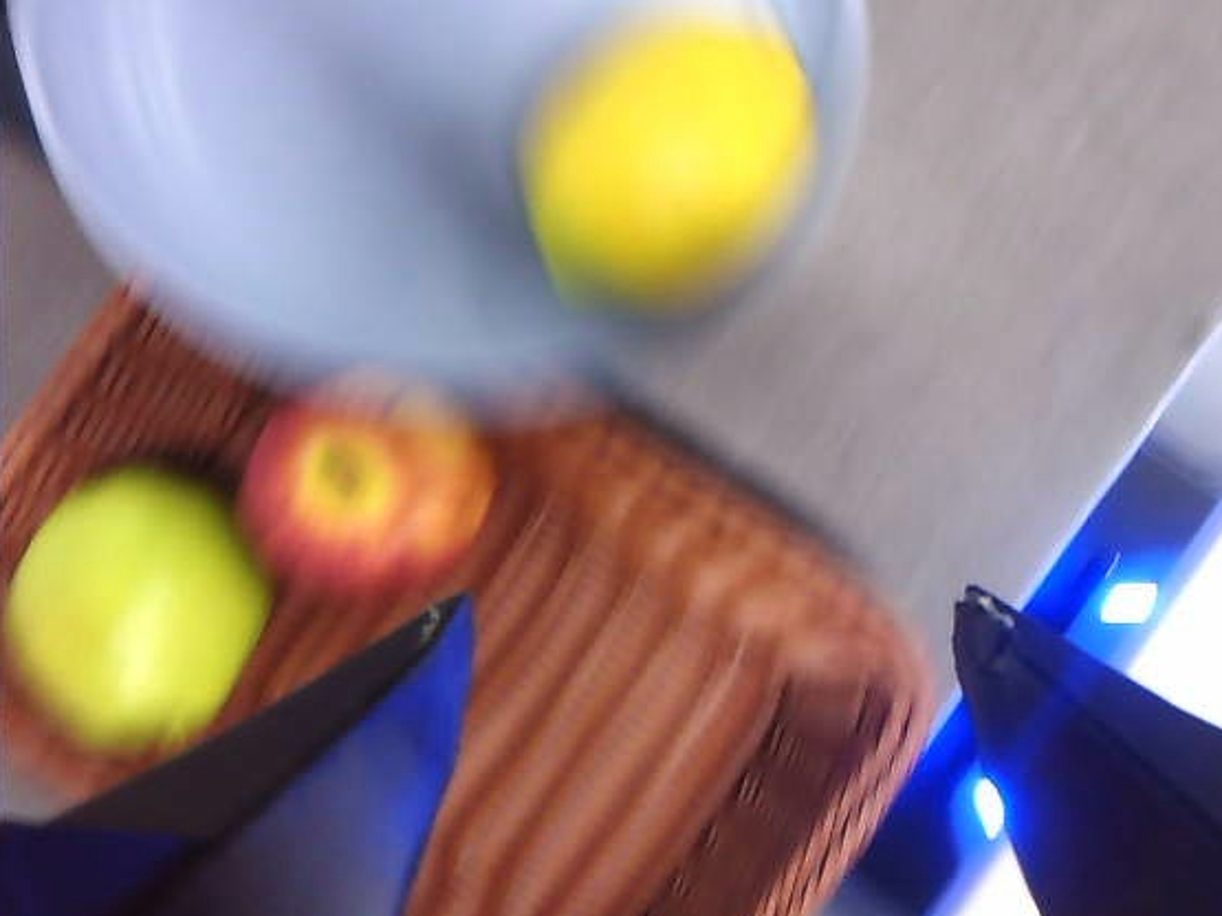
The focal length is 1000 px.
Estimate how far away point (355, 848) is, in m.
0.055
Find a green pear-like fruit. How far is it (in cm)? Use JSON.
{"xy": [139, 591], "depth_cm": 30.4}
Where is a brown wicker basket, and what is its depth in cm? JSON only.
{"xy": [696, 718], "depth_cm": 35.6}
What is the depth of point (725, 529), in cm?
30.8
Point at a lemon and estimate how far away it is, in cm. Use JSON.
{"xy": [668, 146], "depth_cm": 23.5}
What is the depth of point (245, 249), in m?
0.251
